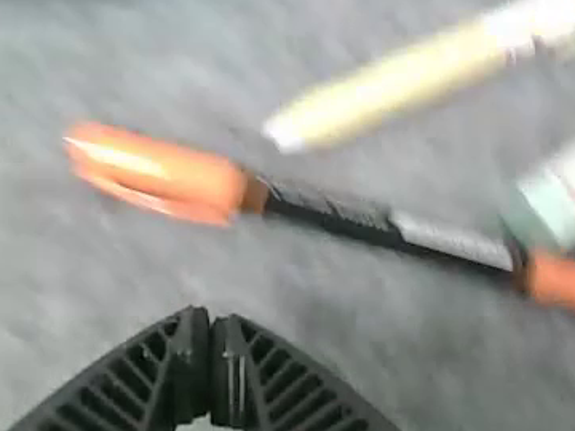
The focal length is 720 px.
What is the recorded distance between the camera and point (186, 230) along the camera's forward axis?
182 mm

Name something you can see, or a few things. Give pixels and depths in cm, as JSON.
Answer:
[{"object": "orange-and-black pen", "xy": [336, 206], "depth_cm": 18.6}]

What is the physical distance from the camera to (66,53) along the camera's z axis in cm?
19.7

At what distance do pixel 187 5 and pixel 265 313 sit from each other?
0.093 meters

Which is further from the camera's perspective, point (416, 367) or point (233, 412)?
point (416, 367)

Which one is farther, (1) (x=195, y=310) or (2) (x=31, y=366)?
(2) (x=31, y=366)

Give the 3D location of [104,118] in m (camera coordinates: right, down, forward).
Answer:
(-0.049, -0.026, 0.191)

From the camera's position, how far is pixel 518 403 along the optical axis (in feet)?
0.571

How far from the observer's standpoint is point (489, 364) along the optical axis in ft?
0.580

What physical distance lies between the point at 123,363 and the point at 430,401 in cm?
8.7

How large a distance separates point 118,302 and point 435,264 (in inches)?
3.15

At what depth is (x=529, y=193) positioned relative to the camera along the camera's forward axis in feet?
0.587

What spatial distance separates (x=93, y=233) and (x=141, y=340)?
0.221 feet

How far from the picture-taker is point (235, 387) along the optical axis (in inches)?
4.64

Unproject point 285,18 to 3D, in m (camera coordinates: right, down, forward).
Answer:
(-0.001, -0.057, 0.208)

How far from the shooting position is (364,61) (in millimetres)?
205

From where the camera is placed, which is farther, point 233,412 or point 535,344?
point 535,344

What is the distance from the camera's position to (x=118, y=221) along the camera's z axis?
0.181 meters
